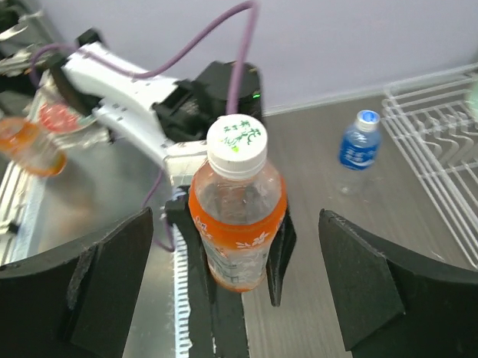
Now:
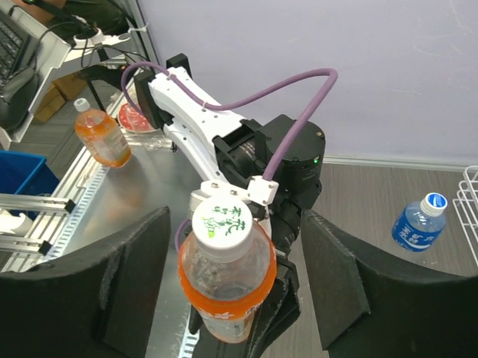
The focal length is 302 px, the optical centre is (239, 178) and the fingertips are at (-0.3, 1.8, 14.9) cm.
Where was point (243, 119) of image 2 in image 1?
[176, 81]
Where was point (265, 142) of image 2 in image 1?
[205, 91]
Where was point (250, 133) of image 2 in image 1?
[187, 93]
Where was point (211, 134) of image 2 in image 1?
[148, 103]
